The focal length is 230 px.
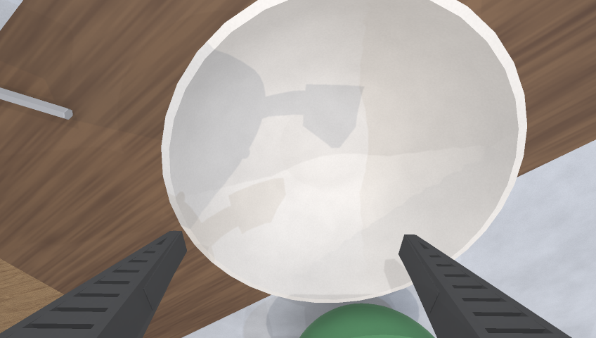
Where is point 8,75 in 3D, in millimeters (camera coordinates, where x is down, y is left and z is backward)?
(-53, 165, -130)

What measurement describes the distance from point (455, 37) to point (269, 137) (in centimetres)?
9.9

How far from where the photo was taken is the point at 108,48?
12.4 cm

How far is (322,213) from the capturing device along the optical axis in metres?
0.161

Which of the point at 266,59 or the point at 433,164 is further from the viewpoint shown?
the point at 433,164

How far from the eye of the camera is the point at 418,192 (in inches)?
5.45

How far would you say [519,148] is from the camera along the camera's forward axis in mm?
90

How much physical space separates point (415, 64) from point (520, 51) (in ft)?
0.248

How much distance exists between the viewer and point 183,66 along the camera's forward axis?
0.422ft

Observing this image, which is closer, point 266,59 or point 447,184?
point 266,59

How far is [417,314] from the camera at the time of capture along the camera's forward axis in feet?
0.776

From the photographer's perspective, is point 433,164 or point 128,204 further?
point 128,204

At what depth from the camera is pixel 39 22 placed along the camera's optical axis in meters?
0.119

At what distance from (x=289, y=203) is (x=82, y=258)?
0.618ft

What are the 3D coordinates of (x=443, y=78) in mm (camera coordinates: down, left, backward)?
(-40, -65, -102)

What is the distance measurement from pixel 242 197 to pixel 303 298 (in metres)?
0.069

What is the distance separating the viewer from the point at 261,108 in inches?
5.05
